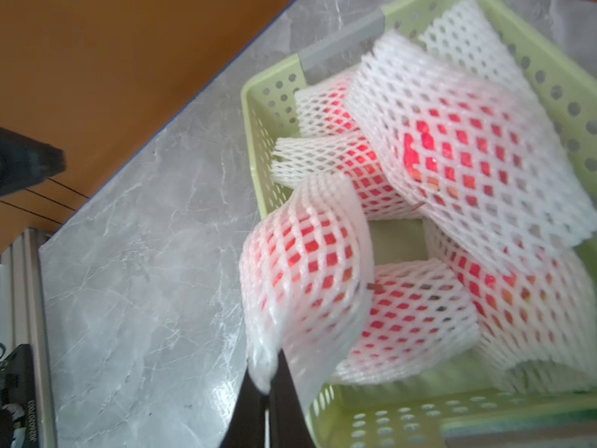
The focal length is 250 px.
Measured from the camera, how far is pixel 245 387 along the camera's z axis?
73 millimetres

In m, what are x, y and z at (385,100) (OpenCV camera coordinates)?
(0.050, -0.068, 0.155)

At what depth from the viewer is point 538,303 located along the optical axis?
14.4 centimetres

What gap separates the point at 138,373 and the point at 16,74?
411 mm

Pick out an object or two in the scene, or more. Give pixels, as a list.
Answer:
- foam net (305,310)
- pale yellow basket (258,115)
- apple (310,246)

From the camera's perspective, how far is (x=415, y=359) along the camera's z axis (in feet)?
0.52

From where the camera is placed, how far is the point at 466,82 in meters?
0.14

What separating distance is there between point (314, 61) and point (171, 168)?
24.6 cm

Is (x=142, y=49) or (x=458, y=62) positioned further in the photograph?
(x=142, y=49)

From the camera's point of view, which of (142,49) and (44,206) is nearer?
(142,49)

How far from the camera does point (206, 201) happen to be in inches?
12.67

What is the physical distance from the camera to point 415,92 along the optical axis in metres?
0.15

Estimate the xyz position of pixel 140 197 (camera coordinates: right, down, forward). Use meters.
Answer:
(-0.244, -0.038, 0.358)

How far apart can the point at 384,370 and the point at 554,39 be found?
0.34 meters

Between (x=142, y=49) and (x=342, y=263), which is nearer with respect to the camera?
(x=342, y=263)

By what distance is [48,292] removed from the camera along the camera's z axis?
1.121ft

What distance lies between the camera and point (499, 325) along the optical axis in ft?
0.51

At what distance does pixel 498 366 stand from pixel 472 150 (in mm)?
117
